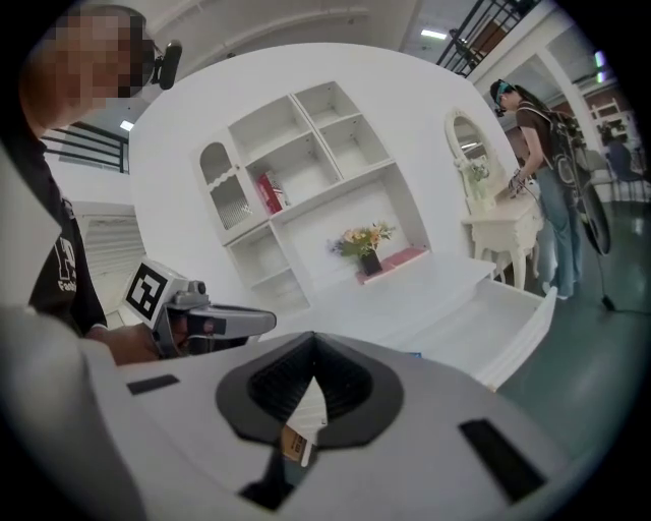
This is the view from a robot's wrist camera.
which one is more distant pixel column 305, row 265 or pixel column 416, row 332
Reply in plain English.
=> Of pixel column 305, row 265 and pixel column 416, row 332, the camera is farther from pixel column 305, row 265.
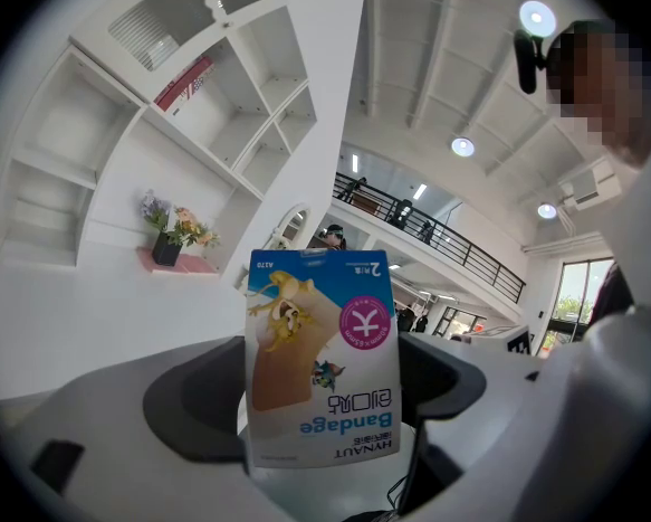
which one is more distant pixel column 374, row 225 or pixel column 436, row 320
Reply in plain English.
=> Of pixel column 374, row 225 and pixel column 436, row 320, the camera is farther from pixel column 436, row 320.
